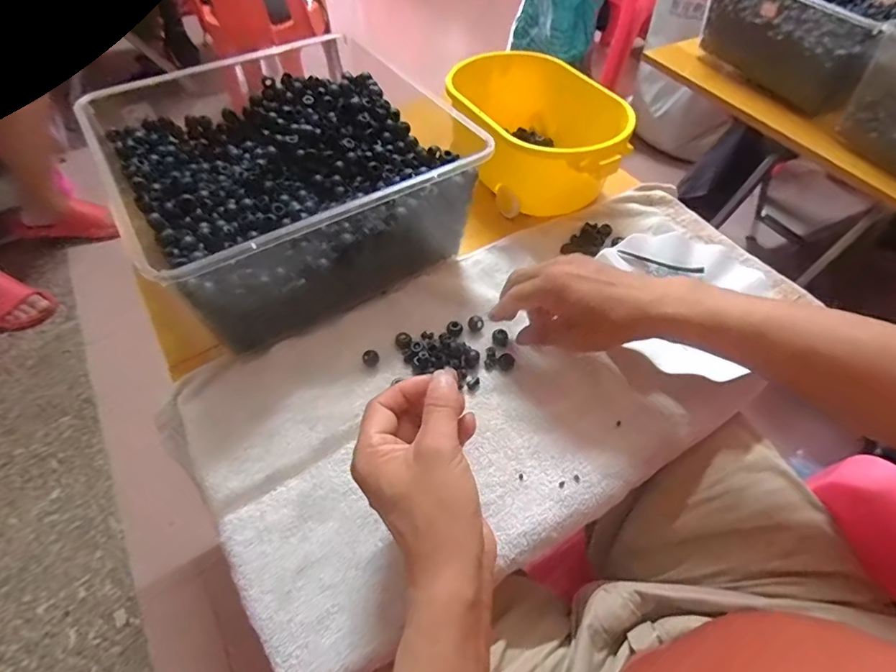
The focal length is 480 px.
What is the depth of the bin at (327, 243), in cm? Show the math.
Endpoints: (131, 263), (487, 134)
True size ≈ 38.5 cm
Apparent size = √((487 - 131)² + (263 - 134)²) = 379 px
Distance from the camera = focal length × true size / apparent size = 480 × 38.5 / 379 = 48.8 cm
